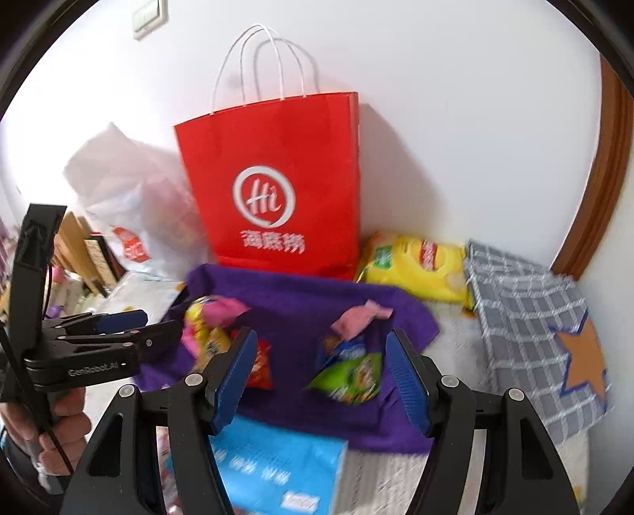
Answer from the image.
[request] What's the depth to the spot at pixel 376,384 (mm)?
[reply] 229 millimeters.
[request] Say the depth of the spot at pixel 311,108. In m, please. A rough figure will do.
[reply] 0.20 meters from the camera.
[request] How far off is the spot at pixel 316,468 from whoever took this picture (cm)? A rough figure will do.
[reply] Depth: 14 centimeters.
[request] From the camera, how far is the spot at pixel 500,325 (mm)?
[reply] Estimated at 242 millimeters.
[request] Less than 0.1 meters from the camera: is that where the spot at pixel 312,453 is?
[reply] Nope
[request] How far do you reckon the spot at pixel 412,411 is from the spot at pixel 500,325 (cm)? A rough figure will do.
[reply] Roughly 26 centimeters in a straight line.
